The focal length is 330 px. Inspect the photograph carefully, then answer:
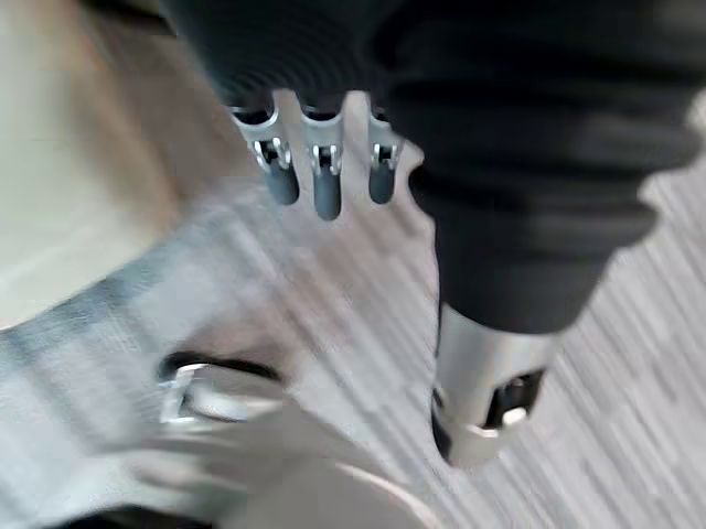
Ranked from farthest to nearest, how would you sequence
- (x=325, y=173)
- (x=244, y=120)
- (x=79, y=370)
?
(x=79, y=370) → (x=325, y=173) → (x=244, y=120)

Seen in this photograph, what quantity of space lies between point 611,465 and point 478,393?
3.198 feet

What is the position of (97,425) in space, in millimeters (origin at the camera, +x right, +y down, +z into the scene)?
(-383, 223, 485)

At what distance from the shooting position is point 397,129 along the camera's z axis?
0.07 m

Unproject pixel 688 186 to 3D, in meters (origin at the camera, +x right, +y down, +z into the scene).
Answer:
(0.948, -0.247, 0.961)

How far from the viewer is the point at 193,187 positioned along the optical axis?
0.55 meters

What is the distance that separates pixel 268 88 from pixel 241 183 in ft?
1.78

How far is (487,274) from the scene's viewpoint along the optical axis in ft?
0.21

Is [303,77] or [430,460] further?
[430,460]

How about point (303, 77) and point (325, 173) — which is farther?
point (325, 173)

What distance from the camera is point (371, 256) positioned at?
0.64 metres

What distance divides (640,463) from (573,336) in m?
0.36

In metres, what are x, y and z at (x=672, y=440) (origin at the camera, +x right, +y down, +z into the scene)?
(0.784, 0.424, 0.832)

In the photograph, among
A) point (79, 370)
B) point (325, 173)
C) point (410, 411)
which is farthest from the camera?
point (410, 411)

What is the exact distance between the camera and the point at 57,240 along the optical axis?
29.9 cm

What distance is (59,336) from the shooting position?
485 millimetres

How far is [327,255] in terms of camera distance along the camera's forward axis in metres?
0.61

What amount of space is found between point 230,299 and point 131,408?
209 mm

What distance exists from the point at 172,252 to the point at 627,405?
40.79 inches

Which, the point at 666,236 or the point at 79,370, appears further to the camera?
the point at 666,236

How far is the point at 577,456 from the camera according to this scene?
29.09 inches

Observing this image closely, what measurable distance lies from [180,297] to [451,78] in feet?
1.86

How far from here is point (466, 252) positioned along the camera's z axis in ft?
0.21
